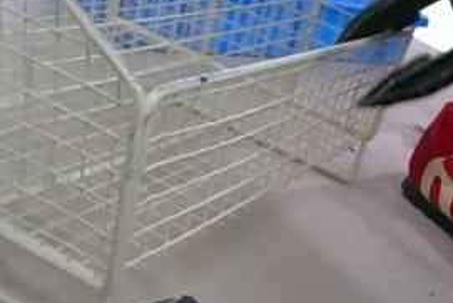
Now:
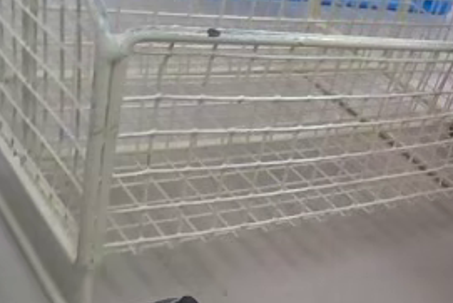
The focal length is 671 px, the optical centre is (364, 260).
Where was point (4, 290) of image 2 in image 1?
out of view
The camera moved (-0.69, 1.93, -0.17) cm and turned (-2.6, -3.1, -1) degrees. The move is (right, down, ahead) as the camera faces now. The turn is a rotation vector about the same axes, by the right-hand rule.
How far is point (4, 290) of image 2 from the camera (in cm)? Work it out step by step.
In image 1: out of view, so can't triangulate
Depth by eye ≈ 22.5 cm
